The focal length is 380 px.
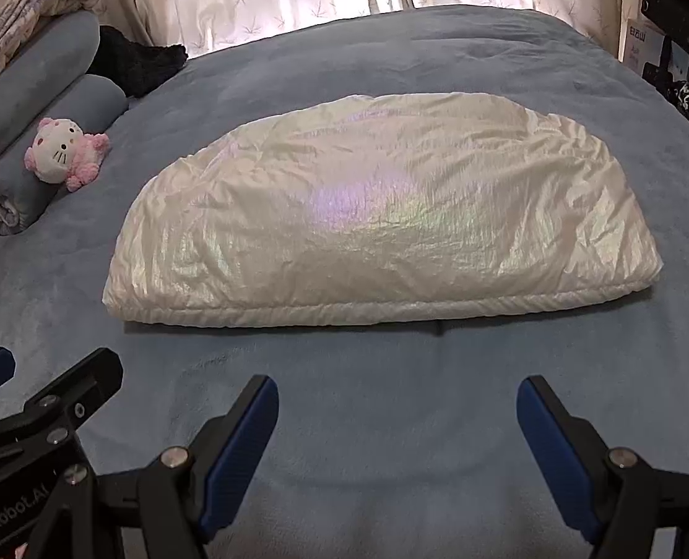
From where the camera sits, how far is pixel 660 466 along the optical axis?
179mm

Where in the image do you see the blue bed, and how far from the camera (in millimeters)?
[397, 441], 258 millimeters

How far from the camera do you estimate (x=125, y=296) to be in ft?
1.172

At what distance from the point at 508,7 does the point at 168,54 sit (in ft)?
4.183

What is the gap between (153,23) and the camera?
3.844 feet

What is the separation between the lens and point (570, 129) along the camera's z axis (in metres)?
0.380

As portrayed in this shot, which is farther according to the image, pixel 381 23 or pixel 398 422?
pixel 381 23

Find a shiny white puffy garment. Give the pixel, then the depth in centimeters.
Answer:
[384,212], 29.6 centimeters

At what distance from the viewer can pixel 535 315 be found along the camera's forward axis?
0.982ft

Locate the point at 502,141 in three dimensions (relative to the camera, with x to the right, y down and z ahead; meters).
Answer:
(0.150, -0.136, 0.328)

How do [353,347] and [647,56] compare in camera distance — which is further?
[647,56]

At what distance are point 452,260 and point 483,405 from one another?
0.114m

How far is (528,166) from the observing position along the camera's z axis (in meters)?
0.301

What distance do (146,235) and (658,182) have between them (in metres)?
0.632

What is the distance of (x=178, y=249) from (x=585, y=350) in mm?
380

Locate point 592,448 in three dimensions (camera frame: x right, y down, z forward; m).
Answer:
(0.057, 0.041, 0.069)

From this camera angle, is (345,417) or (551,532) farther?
(345,417)

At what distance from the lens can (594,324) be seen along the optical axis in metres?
0.277

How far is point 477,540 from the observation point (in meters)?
0.194
